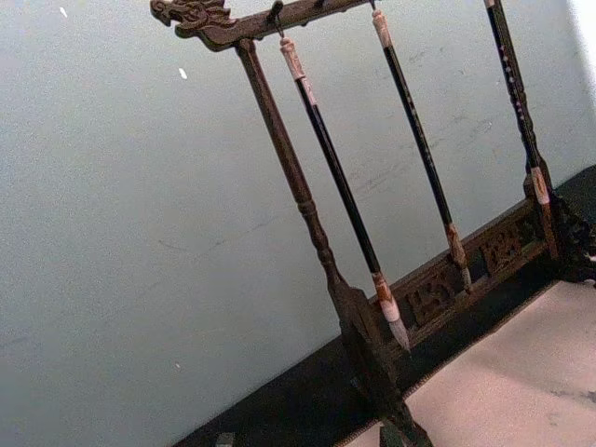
<question>Compare the surface at (154,162) with the surface at (512,74): which one is closer to the camera?</question>
<answer>surface at (512,74)</answer>
<question>Along the viewing direction, how far away is the surface at (92,341) in cm?</question>
<answer>37.4</answer>
<question>Tell me the distance from the camera to the surface at (450,234). Report lengths in cm.</question>
<answer>29.6</answer>
<question>Relative to the camera, is the surface at (51,23) nearer than the surface at (384,241)?</question>
<answer>yes</answer>
<question>depth from camera for the surface at (288,286)
Report lengths in cm.</question>
<answer>44.3</answer>
<question>What is the distance between the surface at (512,74) and the surface at (154,162), measured point to point in cm?</question>
<answer>33.5</answer>
